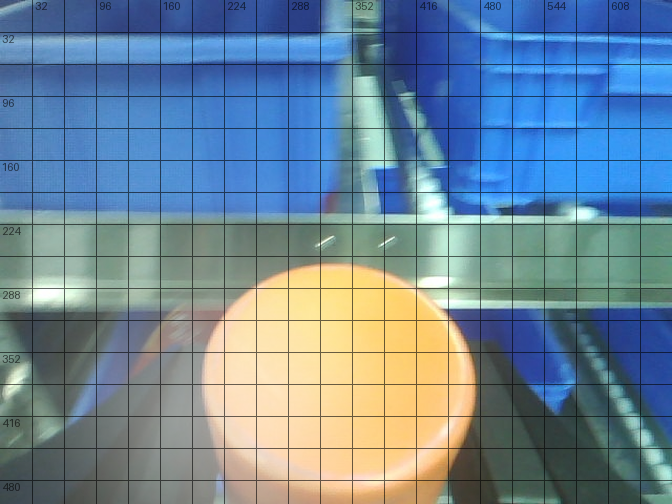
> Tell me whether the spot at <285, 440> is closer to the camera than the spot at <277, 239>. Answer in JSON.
{"result": true}
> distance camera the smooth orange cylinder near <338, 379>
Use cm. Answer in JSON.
{"result_cm": 8.8}
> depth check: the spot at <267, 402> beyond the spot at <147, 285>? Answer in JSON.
{"result": false}
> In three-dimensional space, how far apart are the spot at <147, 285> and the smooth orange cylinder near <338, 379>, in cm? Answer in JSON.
{"result_cm": 42.1}
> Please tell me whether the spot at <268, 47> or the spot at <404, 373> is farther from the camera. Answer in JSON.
{"result": "spot at <268, 47>"}
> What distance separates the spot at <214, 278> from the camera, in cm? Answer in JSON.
{"result_cm": 47.0}
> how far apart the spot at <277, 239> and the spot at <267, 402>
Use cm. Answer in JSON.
{"result_cm": 36.9}
